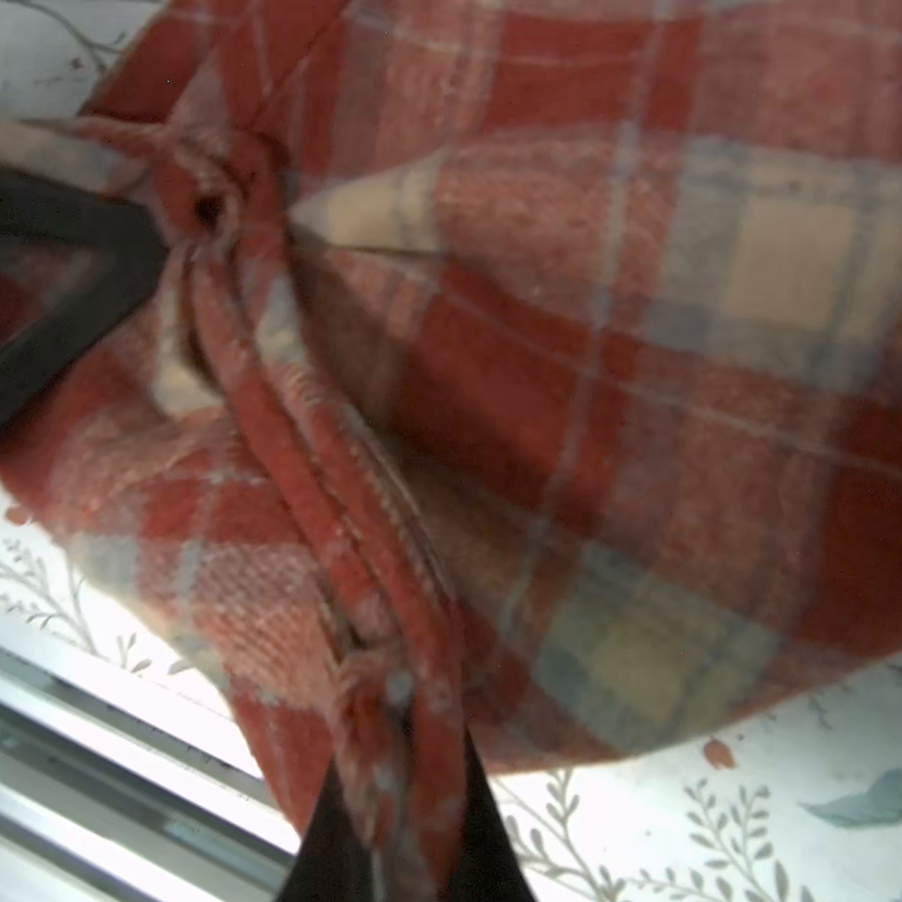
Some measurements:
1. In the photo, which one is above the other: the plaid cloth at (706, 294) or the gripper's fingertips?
The plaid cloth at (706, 294).
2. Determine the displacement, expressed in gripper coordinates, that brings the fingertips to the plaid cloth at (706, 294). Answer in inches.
right 2.4, then up 2.6, then forward 2.0
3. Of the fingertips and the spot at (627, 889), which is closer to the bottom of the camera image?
The spot at (627, 889).
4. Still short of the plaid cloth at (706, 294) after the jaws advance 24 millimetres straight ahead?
Yes.
